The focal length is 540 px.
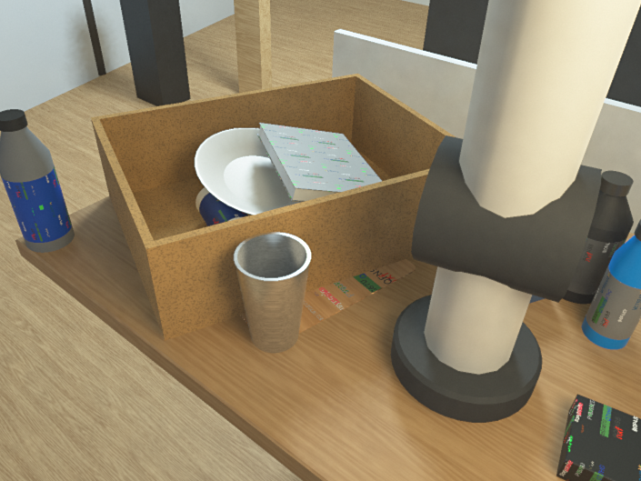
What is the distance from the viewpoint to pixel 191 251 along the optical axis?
0.51 meters

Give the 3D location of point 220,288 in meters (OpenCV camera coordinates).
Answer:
(-0.102, 0.049, 0.552)

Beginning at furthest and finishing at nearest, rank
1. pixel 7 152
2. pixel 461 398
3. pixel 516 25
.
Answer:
pixel 7 152
pixel 461 398
pixel 516 25

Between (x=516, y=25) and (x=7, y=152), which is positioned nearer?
(x=516, y=25)

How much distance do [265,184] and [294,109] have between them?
0.547ft

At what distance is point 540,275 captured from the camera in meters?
0.39

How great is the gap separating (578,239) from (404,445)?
0.755ft

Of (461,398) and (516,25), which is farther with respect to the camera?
(461,398)

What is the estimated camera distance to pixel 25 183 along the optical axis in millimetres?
603

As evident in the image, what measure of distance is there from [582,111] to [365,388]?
0.31 metres

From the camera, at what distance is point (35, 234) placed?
25.36 inches

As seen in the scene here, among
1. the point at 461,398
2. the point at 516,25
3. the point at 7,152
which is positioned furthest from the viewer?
the point at 7,152

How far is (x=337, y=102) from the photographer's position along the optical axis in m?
0.85

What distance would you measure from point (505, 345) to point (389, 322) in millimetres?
142

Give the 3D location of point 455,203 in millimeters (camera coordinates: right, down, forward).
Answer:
(99, -27, 395)

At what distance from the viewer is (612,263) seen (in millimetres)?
530

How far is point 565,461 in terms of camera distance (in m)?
0.44

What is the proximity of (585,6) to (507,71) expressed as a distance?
0.173ft

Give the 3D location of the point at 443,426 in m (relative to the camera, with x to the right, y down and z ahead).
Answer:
(0.110, 0.167, 0.487)

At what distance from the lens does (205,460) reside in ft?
4.56

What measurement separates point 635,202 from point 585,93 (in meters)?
0.62

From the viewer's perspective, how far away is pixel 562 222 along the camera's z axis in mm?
372
